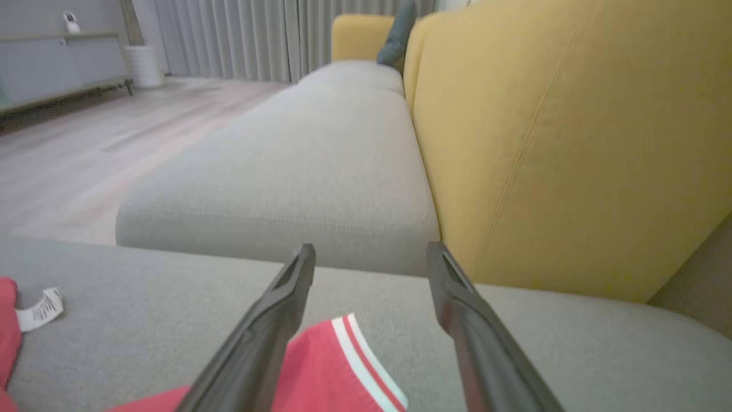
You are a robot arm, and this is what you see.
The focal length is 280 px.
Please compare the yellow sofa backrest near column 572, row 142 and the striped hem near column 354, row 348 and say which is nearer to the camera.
The striped hem.

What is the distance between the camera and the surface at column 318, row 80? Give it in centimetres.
Around 139.1 centimetres.

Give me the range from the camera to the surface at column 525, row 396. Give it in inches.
Around 2.2 inches.

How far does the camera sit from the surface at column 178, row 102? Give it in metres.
Around 2.325 metres.

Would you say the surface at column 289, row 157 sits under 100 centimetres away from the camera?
Yes.

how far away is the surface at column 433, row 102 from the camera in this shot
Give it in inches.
Around 28.9 inches.

